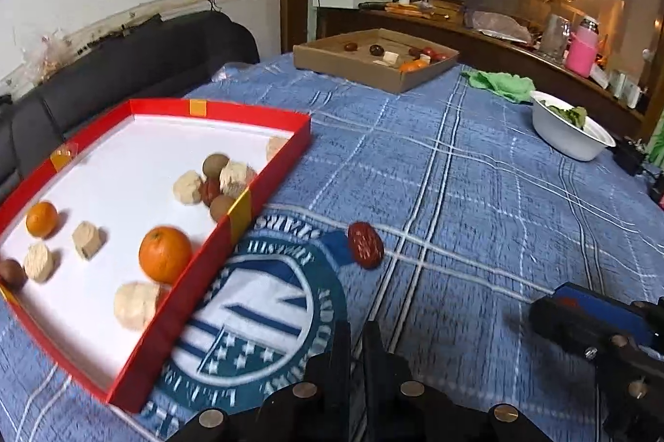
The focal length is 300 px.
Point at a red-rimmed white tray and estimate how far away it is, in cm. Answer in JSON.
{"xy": [116, 184], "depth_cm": 20.5}
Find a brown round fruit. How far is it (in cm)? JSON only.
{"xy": [224, 202], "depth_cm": 17.8}
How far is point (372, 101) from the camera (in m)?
0.33
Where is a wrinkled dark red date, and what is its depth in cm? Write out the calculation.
Location: (367, 248)
Edge pixels: (354, 222), (376, 267)
Apparent size = sqrt((376 - 354)**2 + (267 - 222)**2) = 50 px
Actual size ~ 3.0 cm
Depth = focal length * actual size / apparent size = 300 * 3.0 / 50 = 18.0 cm
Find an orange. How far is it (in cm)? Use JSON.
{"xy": [165, 250], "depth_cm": 13.8}
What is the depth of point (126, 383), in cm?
9.8
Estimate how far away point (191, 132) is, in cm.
26.5
